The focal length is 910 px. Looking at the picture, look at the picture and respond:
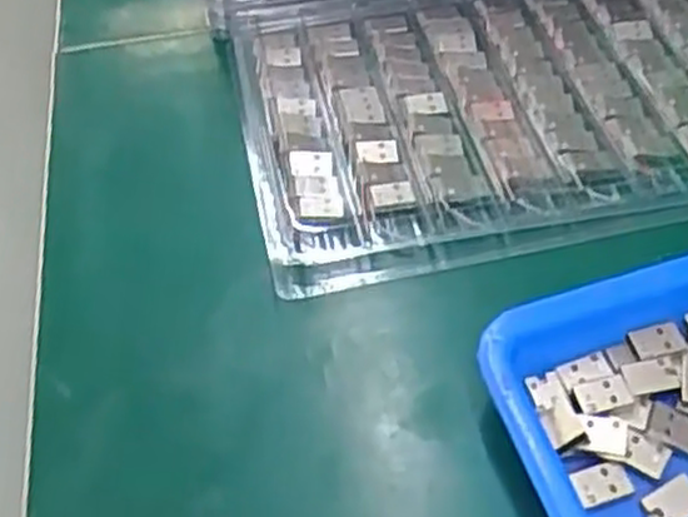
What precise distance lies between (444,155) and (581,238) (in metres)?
0.068

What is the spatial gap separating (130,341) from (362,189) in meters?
0.107

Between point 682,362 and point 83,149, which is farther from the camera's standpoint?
point 83,149

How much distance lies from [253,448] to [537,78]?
0.212 m

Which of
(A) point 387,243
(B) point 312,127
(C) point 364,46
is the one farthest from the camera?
(C) point 364,46

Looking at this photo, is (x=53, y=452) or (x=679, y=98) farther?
(x=679, y=98)

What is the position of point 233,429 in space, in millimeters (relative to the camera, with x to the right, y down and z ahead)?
(-37, 57, 315)

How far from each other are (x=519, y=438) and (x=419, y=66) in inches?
7.87

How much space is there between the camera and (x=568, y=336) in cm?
31.0

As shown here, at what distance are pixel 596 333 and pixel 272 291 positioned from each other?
0.122 metres

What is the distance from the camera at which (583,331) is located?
0.310 m

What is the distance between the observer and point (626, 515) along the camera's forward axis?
284 millimetres

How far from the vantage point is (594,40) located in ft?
1.388

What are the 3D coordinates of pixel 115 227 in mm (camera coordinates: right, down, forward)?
(-97, -14, 395)

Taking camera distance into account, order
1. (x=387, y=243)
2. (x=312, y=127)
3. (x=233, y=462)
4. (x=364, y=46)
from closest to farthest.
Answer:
(x=233, y=462), (x=387, y=243), (x=312, y=127), (x=364, y=46)

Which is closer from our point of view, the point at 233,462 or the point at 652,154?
the point at 233,462

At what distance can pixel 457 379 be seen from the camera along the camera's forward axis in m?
0.321

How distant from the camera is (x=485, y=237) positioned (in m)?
0.357

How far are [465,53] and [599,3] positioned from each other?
77 mm

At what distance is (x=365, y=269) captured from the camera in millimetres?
356

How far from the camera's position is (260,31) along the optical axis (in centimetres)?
46.4

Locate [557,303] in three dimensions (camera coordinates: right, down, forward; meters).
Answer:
(0.073, 0.015, 0.312)

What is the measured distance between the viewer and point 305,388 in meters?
0.325
